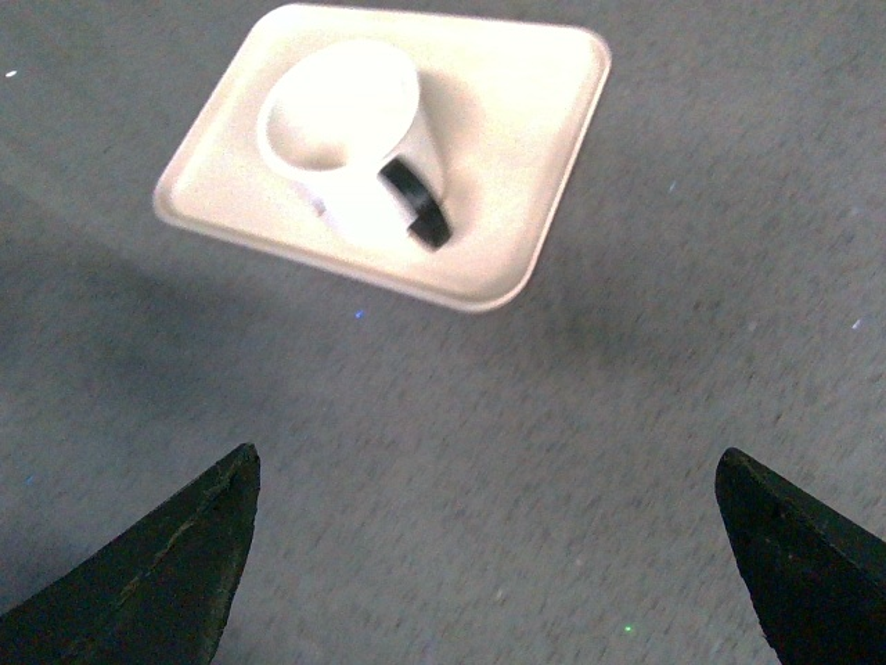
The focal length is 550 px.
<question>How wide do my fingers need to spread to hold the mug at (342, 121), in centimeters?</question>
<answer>9.0 cm</answer>
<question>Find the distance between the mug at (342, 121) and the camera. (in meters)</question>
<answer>0.367 m</answer>
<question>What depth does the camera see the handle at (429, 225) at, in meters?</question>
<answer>0.313 m</answer>
